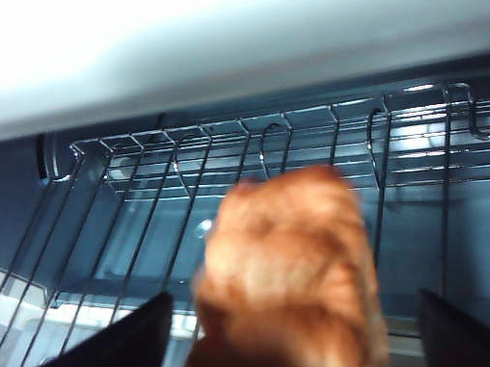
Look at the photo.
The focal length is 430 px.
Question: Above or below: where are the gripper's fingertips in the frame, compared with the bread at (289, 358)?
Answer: above

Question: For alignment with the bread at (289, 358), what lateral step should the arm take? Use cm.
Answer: 0.2 centimeters left

